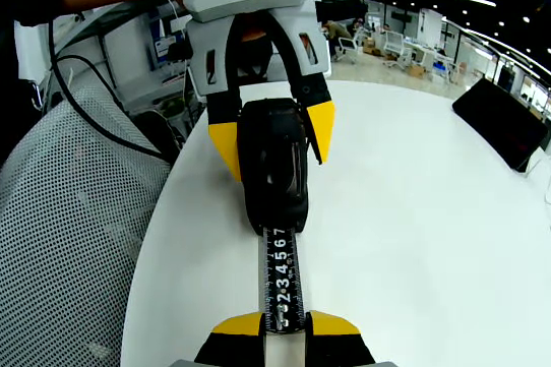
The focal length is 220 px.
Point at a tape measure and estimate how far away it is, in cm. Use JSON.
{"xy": [285, 304], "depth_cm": 12.1}
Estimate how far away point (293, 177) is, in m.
0.14
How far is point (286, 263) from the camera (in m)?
0.14
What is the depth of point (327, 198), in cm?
19.4
